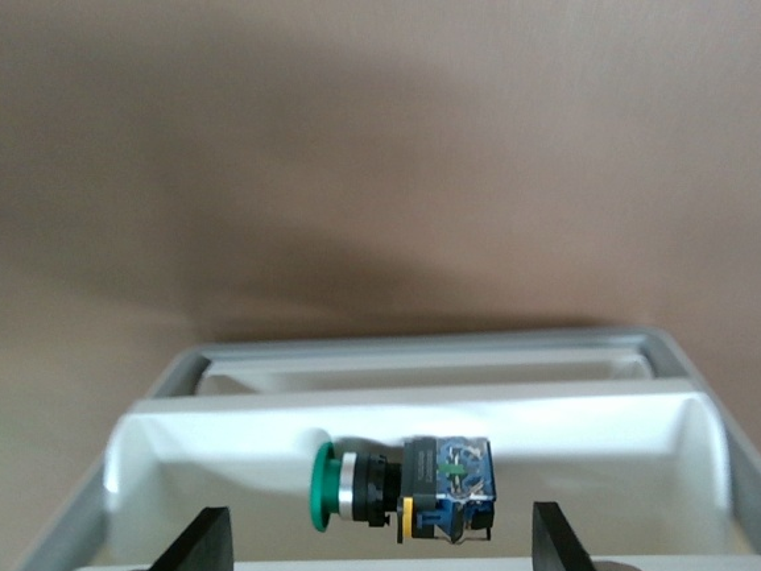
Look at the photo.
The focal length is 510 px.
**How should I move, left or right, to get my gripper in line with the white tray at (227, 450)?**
Left

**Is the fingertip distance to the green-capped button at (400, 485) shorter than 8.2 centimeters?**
Yep

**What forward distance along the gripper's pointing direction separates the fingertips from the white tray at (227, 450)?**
7.0 centimeters

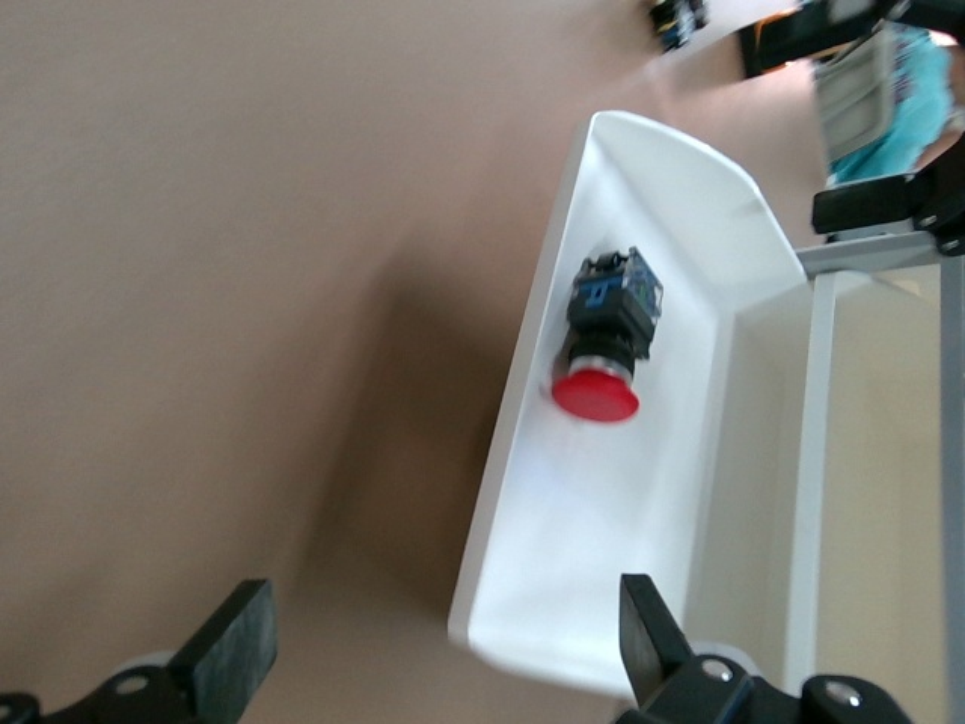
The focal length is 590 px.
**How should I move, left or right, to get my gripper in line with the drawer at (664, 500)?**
Right

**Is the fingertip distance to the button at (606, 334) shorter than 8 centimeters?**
Nope

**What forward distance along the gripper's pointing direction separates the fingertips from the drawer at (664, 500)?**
18.3 centimeters

